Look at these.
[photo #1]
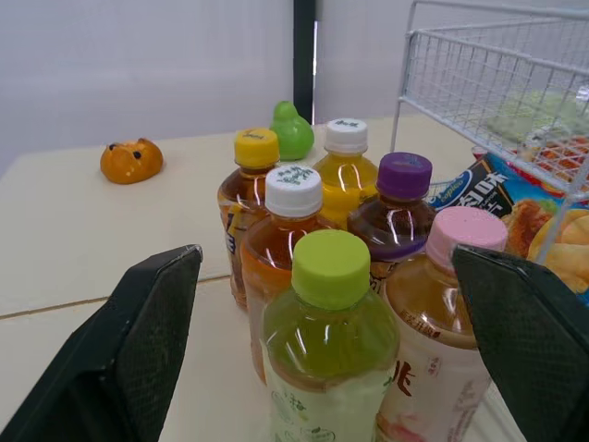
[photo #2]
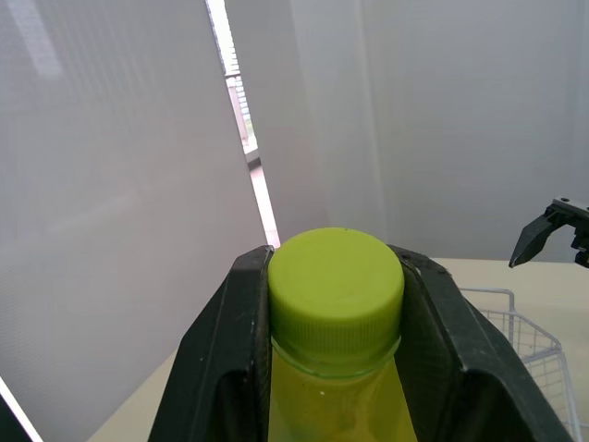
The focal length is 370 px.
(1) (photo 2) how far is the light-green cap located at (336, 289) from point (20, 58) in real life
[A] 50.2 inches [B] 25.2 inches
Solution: B
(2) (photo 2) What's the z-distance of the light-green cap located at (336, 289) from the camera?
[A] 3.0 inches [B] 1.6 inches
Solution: A
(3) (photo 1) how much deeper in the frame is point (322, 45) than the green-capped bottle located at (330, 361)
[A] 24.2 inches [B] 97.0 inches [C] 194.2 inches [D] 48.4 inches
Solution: A
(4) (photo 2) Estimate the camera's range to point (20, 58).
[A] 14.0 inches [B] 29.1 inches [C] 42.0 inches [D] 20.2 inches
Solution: D
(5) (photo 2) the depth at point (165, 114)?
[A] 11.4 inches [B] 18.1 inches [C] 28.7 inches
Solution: C
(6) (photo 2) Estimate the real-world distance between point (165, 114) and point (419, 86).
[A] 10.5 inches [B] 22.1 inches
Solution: B
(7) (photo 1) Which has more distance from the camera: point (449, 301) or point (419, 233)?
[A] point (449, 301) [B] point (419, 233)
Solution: B
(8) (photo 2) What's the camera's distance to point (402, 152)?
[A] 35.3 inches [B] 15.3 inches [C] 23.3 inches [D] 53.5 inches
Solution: A
